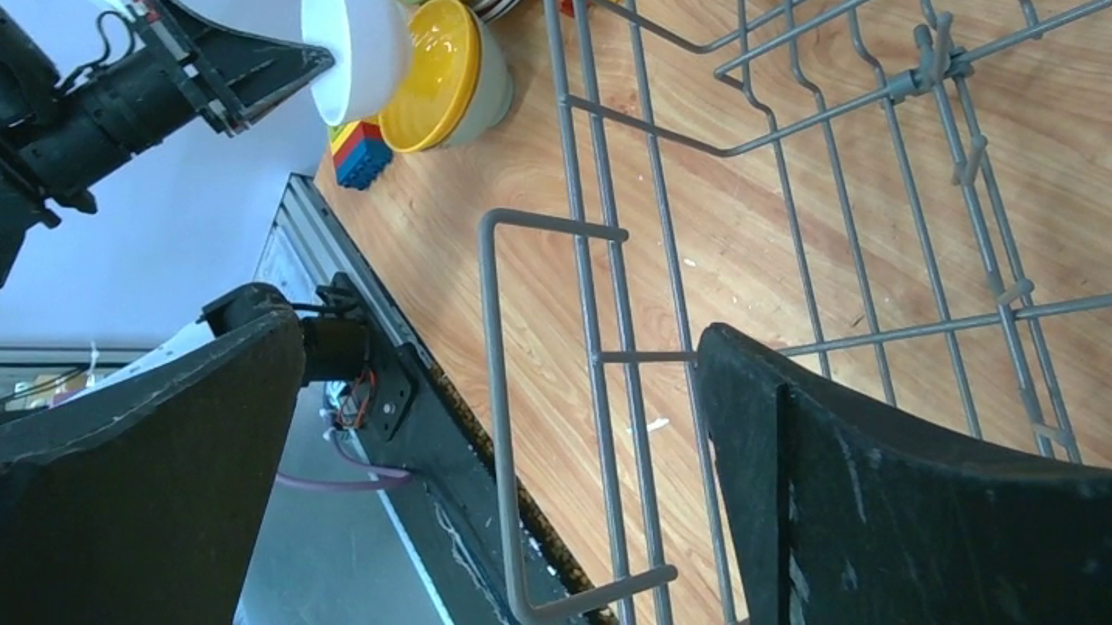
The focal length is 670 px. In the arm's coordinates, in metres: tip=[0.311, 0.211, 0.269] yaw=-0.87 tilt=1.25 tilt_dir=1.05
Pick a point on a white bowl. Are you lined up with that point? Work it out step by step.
White bowl: pixel (357, 36)
Spot straight below the gripper: (885, 365)
Gap right in the image ~ -0.226 m
Gap up in the image ~ 0.204 m
Image right, in the arm's axes = (cos(yaw), sin(yaw)) = (cos(-0.87), sin(-0.87)) = (0.645, -0.764)
Image up, in the arm's axes = (-sin(yaw), cos(yaw)) = (0.764, 0.645)
Move = gap right * image right + gap up * image up = -0.226 * (0.645, -0.764) + 0.204 * (0.764, 0.645) = (0.010, 0.304) m
Goal = tip + move = (0.311, 0.211) + (0.010, 0.304) = (0.321, 0.515) m
Length of the move = sqrt(0.010**2 + 0.304**2) = 0.304 m
Lined up (within 0.02 m)? 0.304 >= 0.02, so no
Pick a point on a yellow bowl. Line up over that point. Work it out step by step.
Yellow bowl: pixel (447, 67)
Spot straight below the gripper: (885, 365)
Gap right in the image ~ -0.274 m
Gap up in the image ~ 0.240 m
Image right, in the arm's axes = (cos(yaw), sin(yaw)) = (cos(-0.87), sin(-0.87)) = (0.645, -0.764)
Image up, in the arm's axes = (-sin(yaw), cos(yaw)) = (0.764, 0.645)
Move = gap right * image right + gap up * image up = -0.274 * (0.645, -0.764) + 0.240 * (0.764, 0.645) = (0.007, 0.364) m
Goal = tip + move = (0.311, 0.211) + (0.007, 0.364) = (0.318, 0.575) m
Length of the move = sqrt(0.007**2 + 0.364**2) = 0.364 m
Lined up already (within 0.02 m)? 0.364 >= 0.02, so no
